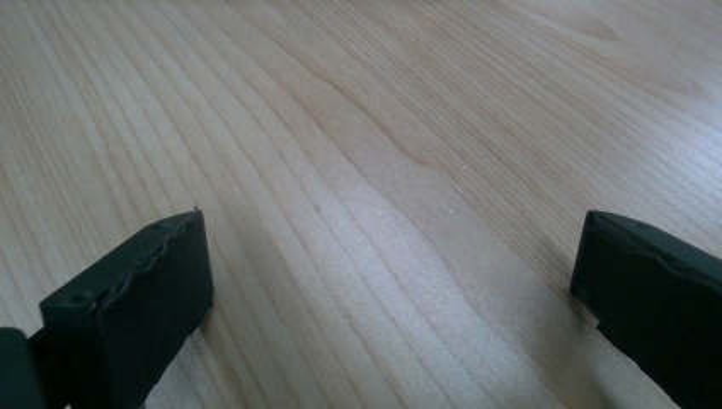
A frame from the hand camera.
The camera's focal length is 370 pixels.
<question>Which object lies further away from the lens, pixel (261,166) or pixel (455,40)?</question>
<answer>Pixel (455,40)</answer>
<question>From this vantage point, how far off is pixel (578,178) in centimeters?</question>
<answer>11.0 centimetres</answer>
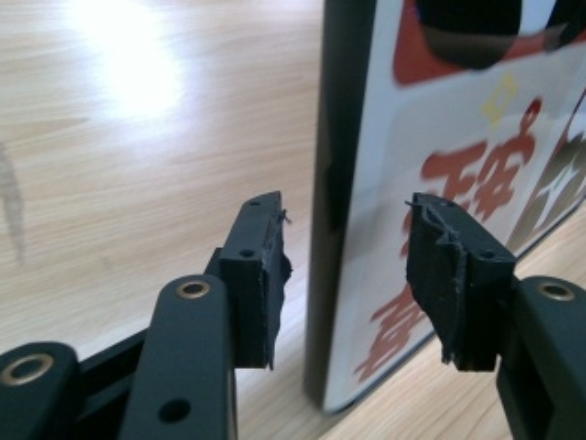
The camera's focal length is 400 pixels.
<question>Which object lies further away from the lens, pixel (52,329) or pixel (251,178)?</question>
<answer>Pixel (251,178)</answer>
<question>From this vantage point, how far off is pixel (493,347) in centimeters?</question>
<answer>7.8 centimetres</answer>
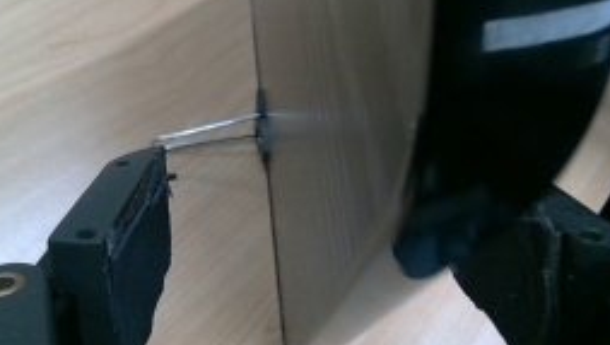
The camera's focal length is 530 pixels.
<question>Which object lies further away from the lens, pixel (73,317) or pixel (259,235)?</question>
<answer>Pixel (259,235)</answer>
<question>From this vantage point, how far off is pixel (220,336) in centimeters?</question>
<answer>29.3 centimetres</answer>
